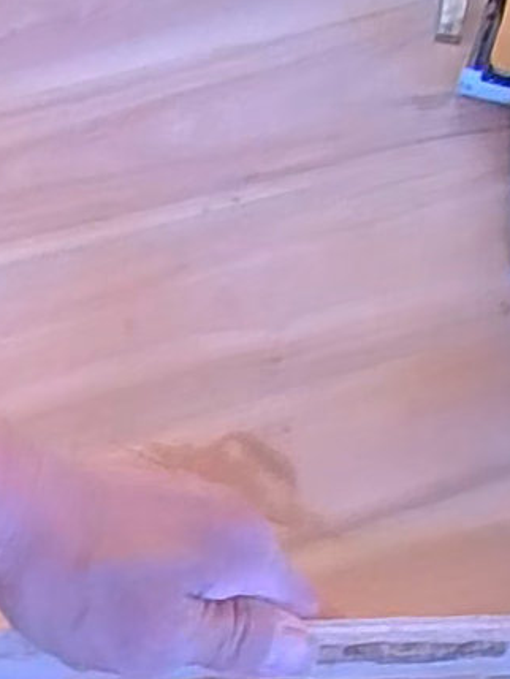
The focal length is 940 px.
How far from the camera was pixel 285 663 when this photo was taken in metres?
0.319

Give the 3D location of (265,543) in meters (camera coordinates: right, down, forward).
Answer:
(0.003, 0.068, 0.313)

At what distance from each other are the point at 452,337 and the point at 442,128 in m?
0.167

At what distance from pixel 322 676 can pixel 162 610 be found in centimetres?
10.9

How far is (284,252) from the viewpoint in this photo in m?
0.568

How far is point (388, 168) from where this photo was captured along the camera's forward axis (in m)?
0.609

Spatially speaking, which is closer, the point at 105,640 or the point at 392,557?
the point at 105,640

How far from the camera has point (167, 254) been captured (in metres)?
0.563

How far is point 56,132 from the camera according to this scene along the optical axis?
0.621 meters

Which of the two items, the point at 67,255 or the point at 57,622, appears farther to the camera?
the point at 67,255

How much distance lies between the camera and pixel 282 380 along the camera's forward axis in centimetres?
51.8

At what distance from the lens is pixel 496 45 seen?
2.064ft

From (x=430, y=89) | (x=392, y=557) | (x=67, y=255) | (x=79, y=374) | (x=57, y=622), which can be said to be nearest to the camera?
(x=57, y=622)

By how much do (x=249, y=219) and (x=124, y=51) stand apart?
0.182 meters

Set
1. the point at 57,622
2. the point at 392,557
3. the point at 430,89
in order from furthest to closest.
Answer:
1. the point at 430,89
2. the point at 392,557
3. the point at 57,622

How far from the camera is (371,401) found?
1.678ft

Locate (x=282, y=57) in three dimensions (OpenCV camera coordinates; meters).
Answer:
(0.018, -0.198, 0.669)

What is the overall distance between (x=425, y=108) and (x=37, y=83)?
0.875 feet

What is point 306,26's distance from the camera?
27.06 inches

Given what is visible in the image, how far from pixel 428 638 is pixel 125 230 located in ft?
1.073

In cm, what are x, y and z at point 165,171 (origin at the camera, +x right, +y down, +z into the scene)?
(-5.8, -10.8, 60.3)

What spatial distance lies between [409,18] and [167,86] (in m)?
0.187

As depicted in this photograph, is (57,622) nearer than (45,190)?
Yes
